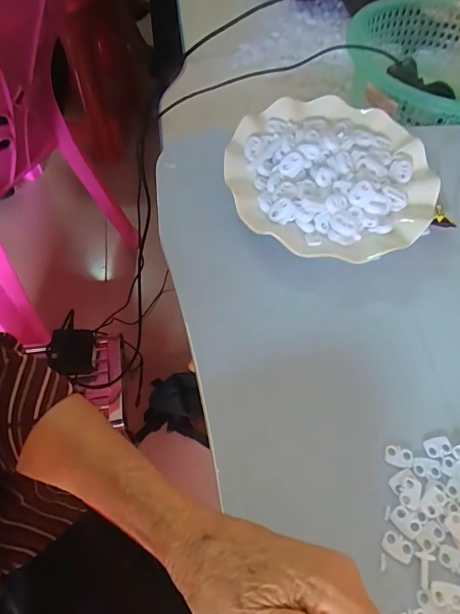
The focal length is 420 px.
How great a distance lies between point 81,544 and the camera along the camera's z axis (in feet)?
1.373

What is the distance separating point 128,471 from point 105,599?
9.98 inches

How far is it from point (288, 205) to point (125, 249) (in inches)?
41.73

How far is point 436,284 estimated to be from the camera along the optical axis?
342 millimetres

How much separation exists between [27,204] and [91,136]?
314 millimetres

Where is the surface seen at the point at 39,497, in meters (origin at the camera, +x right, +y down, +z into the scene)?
(-0.170, 0.170, 0.374)

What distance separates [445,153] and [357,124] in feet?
0.307

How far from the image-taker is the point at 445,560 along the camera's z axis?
0.813 feet

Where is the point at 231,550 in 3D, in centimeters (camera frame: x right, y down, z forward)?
(0.0, 11.5, 19.7)

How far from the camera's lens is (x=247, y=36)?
0.574 m

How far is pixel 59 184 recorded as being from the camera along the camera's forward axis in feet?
4.219

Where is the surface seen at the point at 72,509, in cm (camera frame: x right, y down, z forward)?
(-15.0, 19.4, 39.9)

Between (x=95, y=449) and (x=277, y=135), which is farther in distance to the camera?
(x=277, y=135)

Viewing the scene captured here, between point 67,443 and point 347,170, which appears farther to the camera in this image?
point 347,170

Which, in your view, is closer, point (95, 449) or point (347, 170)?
point (95, 449)

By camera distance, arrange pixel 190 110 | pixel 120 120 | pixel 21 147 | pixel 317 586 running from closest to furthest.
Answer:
pixel 317 586
pixel 190 110
pixel 21 147
pixel 120 120

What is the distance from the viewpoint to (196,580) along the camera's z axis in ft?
0.635

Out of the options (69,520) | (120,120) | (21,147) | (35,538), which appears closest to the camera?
(35,538)

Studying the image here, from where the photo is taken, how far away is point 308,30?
0.596 m

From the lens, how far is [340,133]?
1.228ft

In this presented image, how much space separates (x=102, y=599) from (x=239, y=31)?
0.693 meters

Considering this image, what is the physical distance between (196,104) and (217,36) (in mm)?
142

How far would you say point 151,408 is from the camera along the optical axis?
97.7 cm
